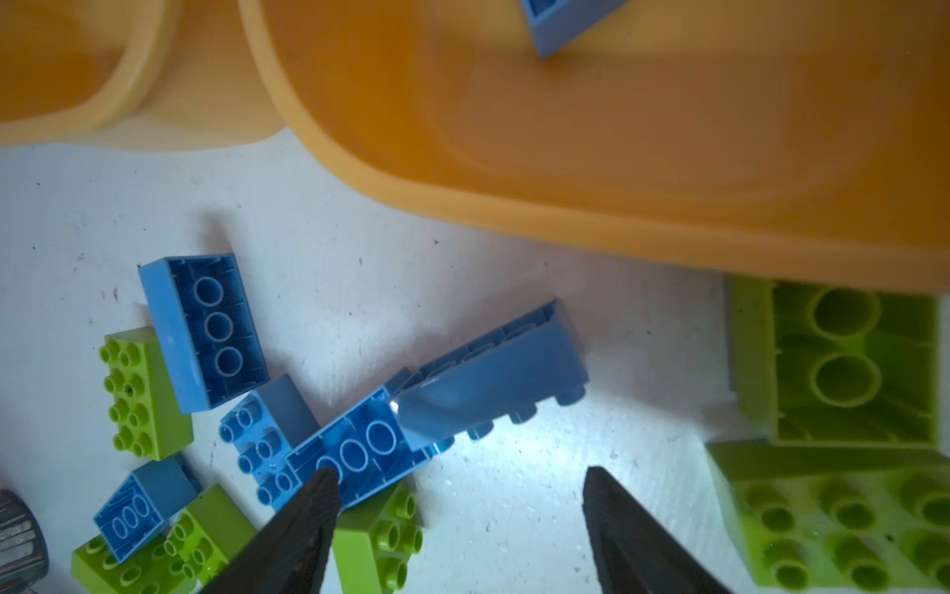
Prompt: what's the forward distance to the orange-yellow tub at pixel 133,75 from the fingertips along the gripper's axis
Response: 3.4 cm from the fingertips.

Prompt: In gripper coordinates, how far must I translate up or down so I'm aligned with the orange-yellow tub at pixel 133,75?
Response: You'd move 9.6 cm up.

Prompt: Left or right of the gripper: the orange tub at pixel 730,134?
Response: Hmm, right.

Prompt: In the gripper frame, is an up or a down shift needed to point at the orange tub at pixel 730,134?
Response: It's up in the gripper's frame.

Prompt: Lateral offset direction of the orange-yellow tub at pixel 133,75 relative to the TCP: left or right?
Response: From what I can see, left.

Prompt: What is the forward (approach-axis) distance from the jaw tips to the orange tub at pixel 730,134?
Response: Roughly 4.3 cm ahead of the tips.

